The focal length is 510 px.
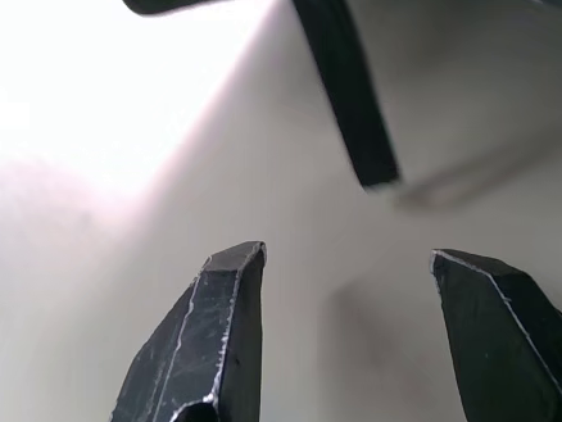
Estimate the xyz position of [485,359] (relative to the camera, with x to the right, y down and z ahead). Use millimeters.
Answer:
(31, 23, 76)

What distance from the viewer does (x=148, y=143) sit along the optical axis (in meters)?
0.175

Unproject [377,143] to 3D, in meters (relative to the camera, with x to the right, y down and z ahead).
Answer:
(0.021, -0.015, 0.110)

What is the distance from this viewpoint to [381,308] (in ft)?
0.352

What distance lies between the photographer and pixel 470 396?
81 millimetres

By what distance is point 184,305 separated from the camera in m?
0.072

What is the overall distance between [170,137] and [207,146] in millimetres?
18

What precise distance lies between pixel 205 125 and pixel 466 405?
4.62 inches

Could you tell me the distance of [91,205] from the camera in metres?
0.171

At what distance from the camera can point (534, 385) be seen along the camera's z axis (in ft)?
0.205

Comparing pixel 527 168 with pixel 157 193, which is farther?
pixel 157 193

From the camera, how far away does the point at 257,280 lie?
3.33 inches

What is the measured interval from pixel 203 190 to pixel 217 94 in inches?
1.52

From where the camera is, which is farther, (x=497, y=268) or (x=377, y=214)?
(x=377, y=214)

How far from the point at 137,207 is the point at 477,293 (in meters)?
0.114

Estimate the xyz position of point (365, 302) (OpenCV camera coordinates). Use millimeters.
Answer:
(18, 20, 110)

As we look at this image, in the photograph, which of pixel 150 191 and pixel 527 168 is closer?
pixel 527 168

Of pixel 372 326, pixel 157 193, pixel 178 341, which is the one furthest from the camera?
pixel 157 193

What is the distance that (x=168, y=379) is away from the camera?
6.2 cm

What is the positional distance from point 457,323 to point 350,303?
0.030 m

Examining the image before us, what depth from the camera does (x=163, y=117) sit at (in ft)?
0.584

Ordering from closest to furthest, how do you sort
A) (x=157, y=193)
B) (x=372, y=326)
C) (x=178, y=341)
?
(x=178, y=341) → (x=372, y=326) → (x=157, y=193)

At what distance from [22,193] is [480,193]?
157 mm
